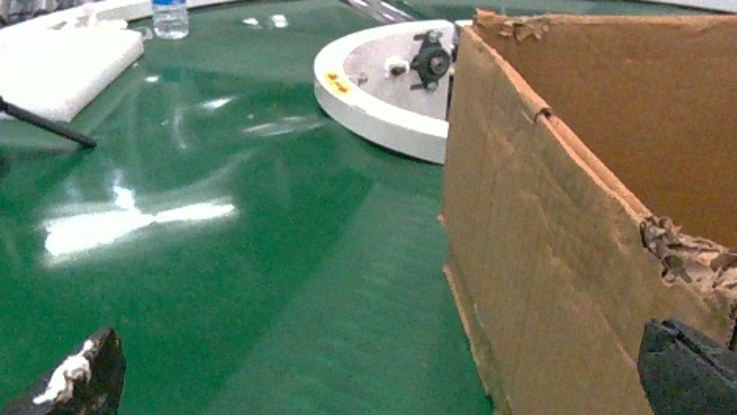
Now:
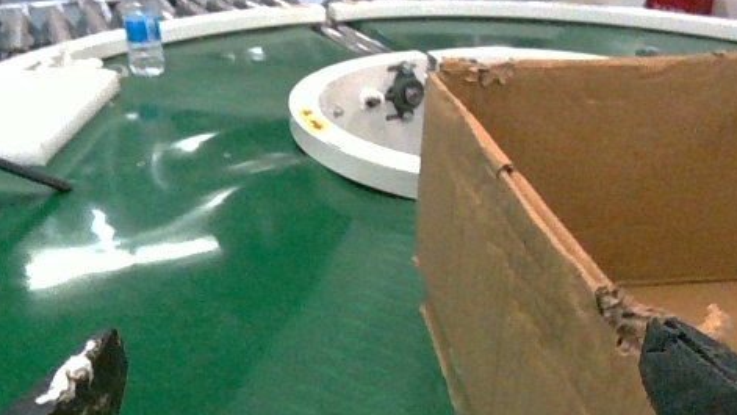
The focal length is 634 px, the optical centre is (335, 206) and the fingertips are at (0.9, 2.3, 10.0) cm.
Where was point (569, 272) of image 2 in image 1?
[612, 208]
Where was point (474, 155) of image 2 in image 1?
[510, 102]
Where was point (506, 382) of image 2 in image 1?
[535, 330]
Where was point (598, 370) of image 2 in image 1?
[639, 304]
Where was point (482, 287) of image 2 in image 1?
[513, 237]
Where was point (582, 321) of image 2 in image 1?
[624, 257]
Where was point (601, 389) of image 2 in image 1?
[641, 322]
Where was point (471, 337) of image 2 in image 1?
[498, 289]
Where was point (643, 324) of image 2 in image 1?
[690, 256]
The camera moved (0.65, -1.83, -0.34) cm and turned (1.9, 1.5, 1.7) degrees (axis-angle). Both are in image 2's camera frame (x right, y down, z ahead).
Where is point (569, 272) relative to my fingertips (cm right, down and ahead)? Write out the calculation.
In image 1: (612, 208)
Lens distortion: small
With the camera's turn undone = (612, 208) rotated by (-1.9, -1.5, -1.7) degrees = (593, 221)
Parallax in y = 221 - 272 = -51 px
Pixels from centre = 221 - 206 = 15 px
Depth = (focal length * move down - pixels from centre * move ahead) / parallax = (634 * (-1.83) - 15 * (-0.34)) / (-51) = (-1160.22 - (-5.1)) / (-51) = -1155.12 / (-51) = 22.6 cm
Right of the camera = (x - centre x) * depth / focal length = (569 - 335) * 22.6 / 634 = 8.3 cm
Down from the camera = (y - centre y) * depth / focal length = (272 - 206) * 22.6 / 634 = 2.4 cm
Offset = (right, down, depth) - fingertips = (8.3, 2.4, 22.6) - (0.9, 2.3, 10.0) = (7.4, 0.1, 12.6) cm
Would closing now pinch that exact spot? no
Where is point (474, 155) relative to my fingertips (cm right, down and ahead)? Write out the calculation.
In image 1: (510, 102)
Lens distortion: small
With the camera's turn undone = (510, 102) rotated by (-1.9, -1.5, -1.7) degrees = (489, 119)
Parallax in y = 119 - 155 = -36 px
Pixels from centre = 119 - 206 = -87 px
Depth = (focal length * move down - pixels from centre * move ahead) / parallax = (634 * (-1.83) - (-87) * (-0.34)) / (-36) = (-1160.22 - 29.58) / (-36) = -1189.8 / (-36) = 33.0 cm
Right of the camera = (x - centre x) * depth / focal length = (474 - 335) * 33.0 / 634 = 7.2 cm
Down from the camera = (y - centre y) * depth / focal length = (155 - 206) * 33.0 / 634 = -2.7 cm
Offset = (right, down, depth) - fingertips = (7.2, -2.7, 33.0) - (0.9, 2.3, 10.0) = (6.3, -5.0, 23.0) cm
Would closing now pinch that exact spot? no
